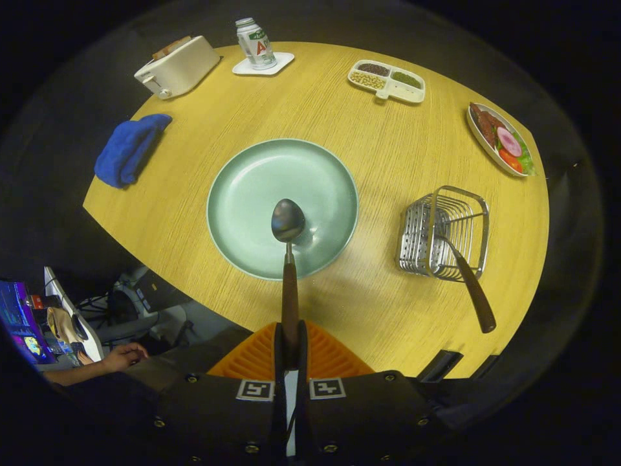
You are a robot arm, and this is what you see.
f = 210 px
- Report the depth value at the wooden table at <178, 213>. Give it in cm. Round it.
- 30 centimetres.
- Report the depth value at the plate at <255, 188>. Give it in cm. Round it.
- 29 centimetres.
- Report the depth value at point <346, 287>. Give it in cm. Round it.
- 27 centimetres.
